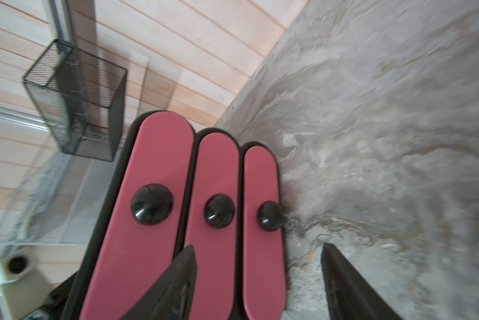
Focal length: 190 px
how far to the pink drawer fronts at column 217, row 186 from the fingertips roughly 4.6 inches
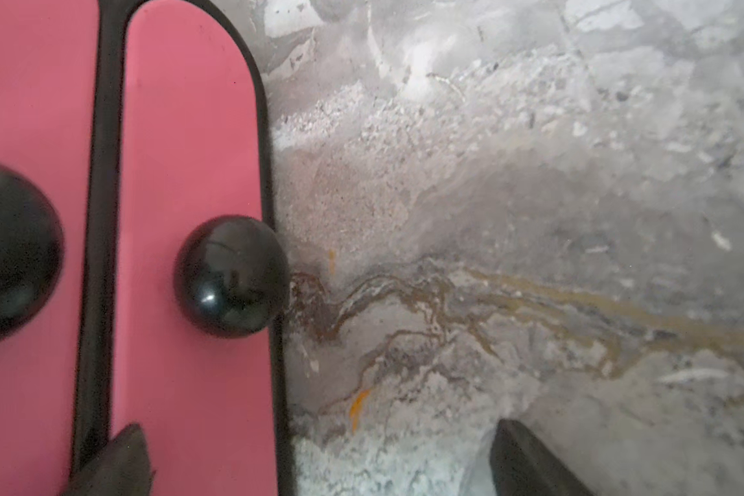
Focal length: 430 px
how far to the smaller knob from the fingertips roughly 1.7 inches
